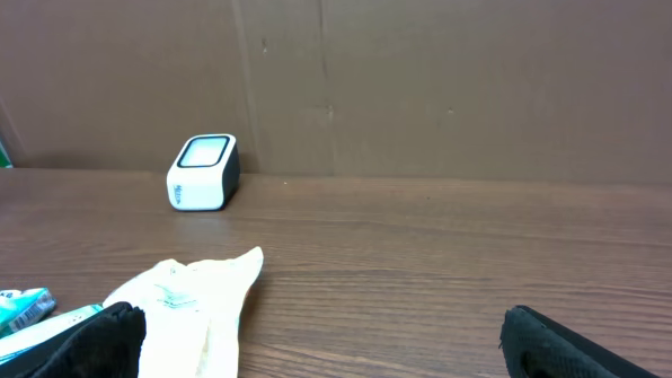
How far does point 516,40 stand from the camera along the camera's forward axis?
0.504 meters

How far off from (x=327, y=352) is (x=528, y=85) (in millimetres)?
456

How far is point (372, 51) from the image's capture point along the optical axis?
0.554 m

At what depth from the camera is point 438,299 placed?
35.8 cm

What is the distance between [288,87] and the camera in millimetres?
611

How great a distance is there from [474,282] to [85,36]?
2.550 feet

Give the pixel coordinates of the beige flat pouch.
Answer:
(187,309)

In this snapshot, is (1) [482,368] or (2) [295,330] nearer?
(1) [482,368]

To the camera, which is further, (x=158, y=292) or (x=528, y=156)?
(x=528, y=156)

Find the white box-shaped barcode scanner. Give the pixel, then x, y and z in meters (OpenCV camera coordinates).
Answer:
[203,173], at (-0.199, -0.024, 0.547)

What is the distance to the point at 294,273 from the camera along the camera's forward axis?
1.346ft

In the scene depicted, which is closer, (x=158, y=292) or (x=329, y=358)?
(x=329, y=358)

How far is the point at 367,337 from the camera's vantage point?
32.2cm

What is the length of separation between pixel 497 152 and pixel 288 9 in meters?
0.393

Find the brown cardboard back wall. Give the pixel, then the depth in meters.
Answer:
[482,79], 0.535 meters

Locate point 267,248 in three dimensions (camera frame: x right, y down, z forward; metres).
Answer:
(-0.086, 0.075, 0.459)

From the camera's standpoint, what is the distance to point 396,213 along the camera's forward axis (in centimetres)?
51.6

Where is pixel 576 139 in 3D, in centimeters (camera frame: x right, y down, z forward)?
(35.3, -7.3, 53.8)

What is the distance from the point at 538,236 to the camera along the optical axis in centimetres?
44.0

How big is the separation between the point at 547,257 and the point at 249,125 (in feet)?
1.646
